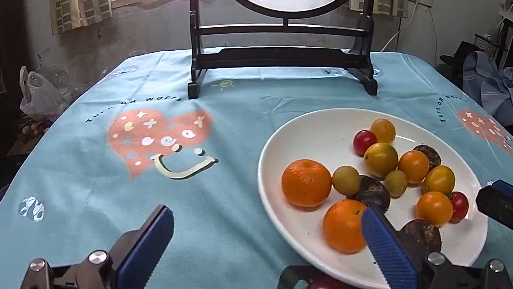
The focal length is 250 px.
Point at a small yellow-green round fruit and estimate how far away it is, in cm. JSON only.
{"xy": [347, 181], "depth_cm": 20.1}
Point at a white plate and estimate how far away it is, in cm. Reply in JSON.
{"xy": [320, 136], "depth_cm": 30.6}
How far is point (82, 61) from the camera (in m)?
0.963
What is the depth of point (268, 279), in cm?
17.3
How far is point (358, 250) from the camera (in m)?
0.173
